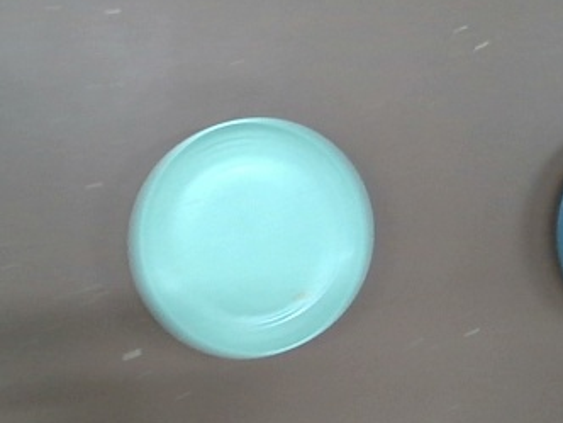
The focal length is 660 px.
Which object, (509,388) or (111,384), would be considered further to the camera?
(509,388)

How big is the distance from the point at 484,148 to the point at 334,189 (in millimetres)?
150

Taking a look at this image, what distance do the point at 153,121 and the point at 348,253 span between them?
20.1 centimetres

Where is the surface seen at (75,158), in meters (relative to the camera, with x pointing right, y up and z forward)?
(-0.169, 0.043, 0.526)

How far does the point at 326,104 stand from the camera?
575 millimetres

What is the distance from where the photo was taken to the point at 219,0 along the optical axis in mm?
545

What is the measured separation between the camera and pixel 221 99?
1.811 ft

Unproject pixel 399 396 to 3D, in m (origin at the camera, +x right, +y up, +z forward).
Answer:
(0.107, -0.170, 0.612)

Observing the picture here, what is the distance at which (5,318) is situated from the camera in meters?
0.521

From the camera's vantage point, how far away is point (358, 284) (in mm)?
573

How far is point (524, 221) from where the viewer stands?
2.068 feet

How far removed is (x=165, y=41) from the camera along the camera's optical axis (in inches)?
21.13

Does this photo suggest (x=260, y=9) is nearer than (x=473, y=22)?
Yes

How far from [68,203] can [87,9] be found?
157 mm

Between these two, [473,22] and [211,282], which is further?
[473,22]

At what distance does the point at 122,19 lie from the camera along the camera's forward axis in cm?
52.7

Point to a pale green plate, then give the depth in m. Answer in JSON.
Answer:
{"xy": [251, 236], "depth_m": 0.562}

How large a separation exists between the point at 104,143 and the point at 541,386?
0.467 meters
